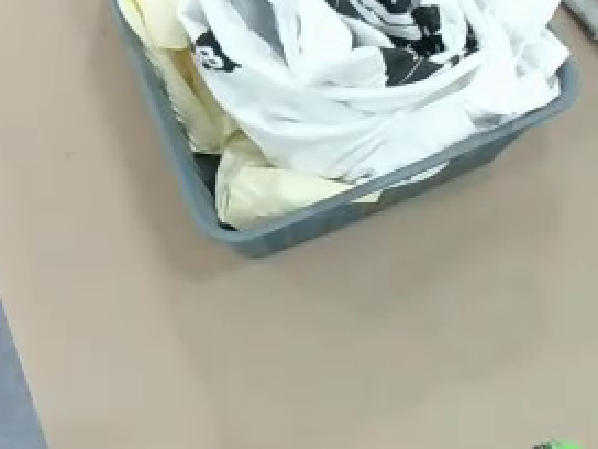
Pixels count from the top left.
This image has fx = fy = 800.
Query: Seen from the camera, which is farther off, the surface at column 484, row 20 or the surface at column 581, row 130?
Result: The surface at column 581, row 130.
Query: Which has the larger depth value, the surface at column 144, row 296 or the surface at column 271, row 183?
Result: The surface at column 144, row 296.
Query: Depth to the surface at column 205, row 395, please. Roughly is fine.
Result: 20 inches.
